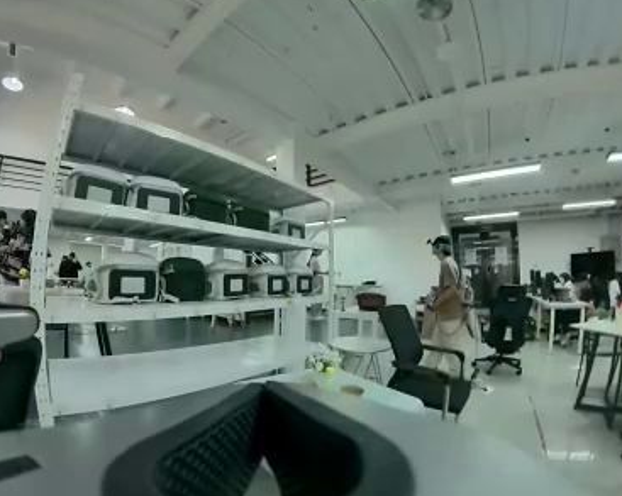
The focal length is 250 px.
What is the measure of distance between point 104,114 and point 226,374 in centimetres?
140.1

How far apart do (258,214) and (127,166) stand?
35.58 inches

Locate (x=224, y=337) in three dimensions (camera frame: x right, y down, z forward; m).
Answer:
(-1.333, 1.428, 3.710)

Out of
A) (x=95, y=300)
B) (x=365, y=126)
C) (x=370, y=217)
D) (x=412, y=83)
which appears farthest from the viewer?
(x=370, y=217)

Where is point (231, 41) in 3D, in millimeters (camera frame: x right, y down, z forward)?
(-526, -1542, 1527)

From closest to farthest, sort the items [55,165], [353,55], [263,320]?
[55,165]
[353,55]
[263,320]

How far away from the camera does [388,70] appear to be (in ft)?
6.33

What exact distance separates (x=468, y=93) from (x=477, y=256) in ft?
16.38

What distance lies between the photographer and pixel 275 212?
252.4 centimetres

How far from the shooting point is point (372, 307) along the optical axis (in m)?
3.14

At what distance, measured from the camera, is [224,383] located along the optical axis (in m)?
1.17

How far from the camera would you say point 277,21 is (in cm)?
140.6

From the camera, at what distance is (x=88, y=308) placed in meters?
0.71

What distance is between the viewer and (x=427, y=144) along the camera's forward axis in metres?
3.17

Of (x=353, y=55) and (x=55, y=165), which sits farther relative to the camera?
(x=353, y=55)

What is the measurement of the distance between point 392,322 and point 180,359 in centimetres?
140.9

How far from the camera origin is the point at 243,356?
1597 mm

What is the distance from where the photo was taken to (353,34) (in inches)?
61.54

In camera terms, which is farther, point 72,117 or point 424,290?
point 424,290

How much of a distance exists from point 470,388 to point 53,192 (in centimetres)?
246.1

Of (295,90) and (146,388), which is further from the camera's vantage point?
(295,90)

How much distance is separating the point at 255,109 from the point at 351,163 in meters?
1.93

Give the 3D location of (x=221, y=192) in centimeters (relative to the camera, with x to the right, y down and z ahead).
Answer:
(-70.6, -45.3, 191.7)
